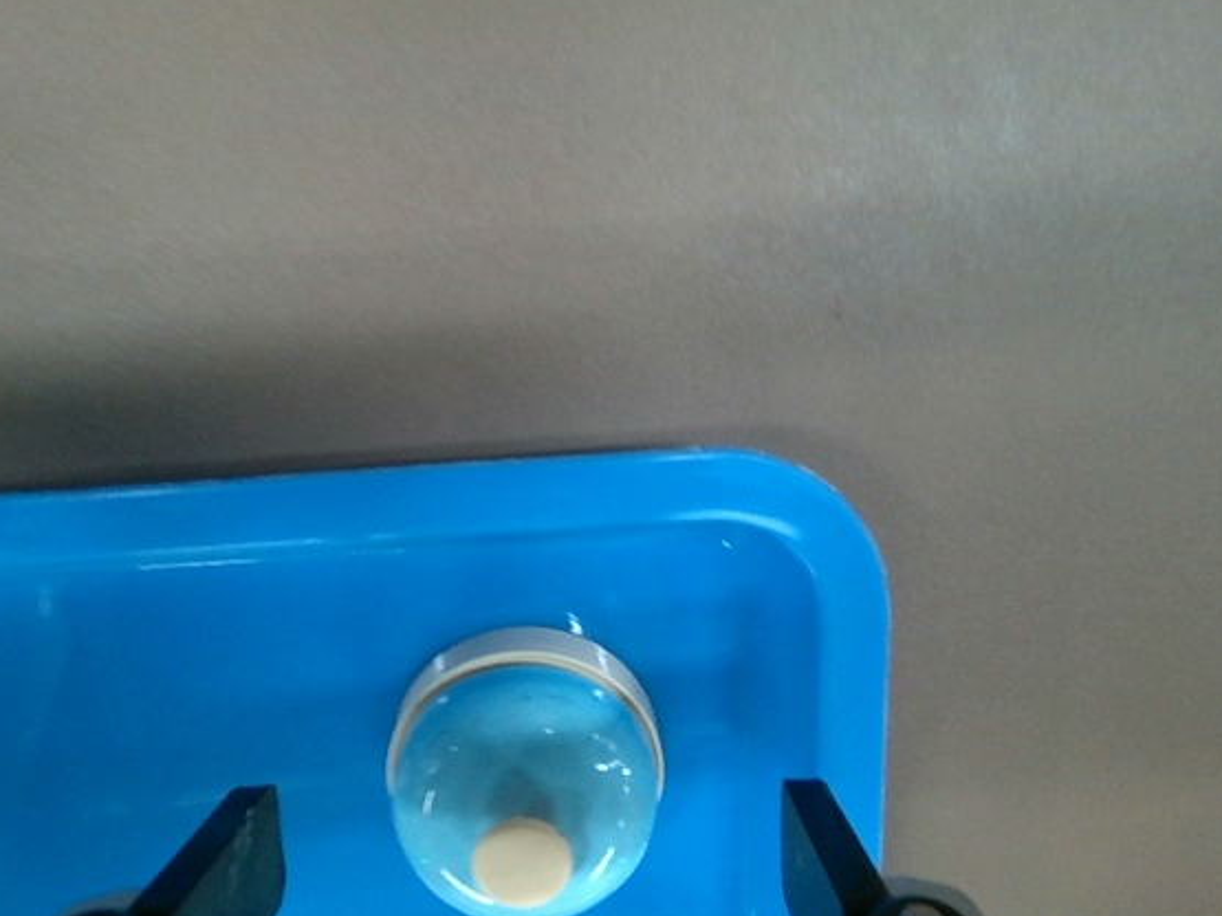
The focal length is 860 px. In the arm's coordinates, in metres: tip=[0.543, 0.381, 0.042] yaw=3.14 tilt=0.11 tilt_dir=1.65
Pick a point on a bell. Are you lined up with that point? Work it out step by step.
Bell: pixel (527, 773)
Spot straight below the gripper: (532, 771)
Error right in the image ≈ -0.001 m
Error up in the image ≈ -0.001 m
Image right, in the arm's axes = (cos(yaw), sin(yaw)) = (cos(3.14), sin(3.14)) = (-1.000, 0.002)
Image up, in the arm's axes = (-sin(yaw), cos(yaw)) = (-0.002, -1.000)
Move = error right · image right + error up · image up = -0.001 · (-1.000, 0.002) + (-0.001) · (-0.002, -1.000) = (0.001, 0.001) m
New position = tip + move = (0.543, 0.381) + (0.001, 0.001) = (0.544, 0.382) m
Distance to move = √(0.001² + 0.001²) = 0.001 m
Lined up (within 0.02 m)? 0.001 < 0.02, so yes
